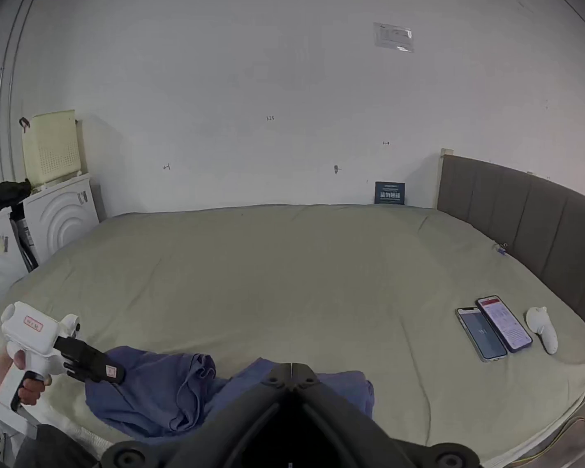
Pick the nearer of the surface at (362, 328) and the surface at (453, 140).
the surface at (362, 328)
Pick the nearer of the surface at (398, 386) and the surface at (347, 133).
the surface at (398, 386)
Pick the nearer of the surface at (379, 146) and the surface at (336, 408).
the surface at (336, 408)
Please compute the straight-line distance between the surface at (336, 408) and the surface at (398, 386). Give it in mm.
310mm
